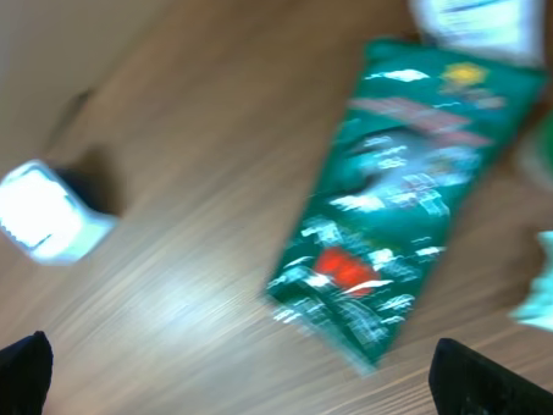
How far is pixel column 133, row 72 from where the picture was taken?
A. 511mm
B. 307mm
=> A
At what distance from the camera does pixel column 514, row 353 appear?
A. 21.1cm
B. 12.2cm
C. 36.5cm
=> C
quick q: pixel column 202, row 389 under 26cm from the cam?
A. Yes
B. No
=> B
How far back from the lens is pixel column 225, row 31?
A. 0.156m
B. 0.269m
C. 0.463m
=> C
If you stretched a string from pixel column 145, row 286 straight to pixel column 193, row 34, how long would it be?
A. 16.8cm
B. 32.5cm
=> B
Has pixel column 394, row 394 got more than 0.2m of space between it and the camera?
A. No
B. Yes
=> B
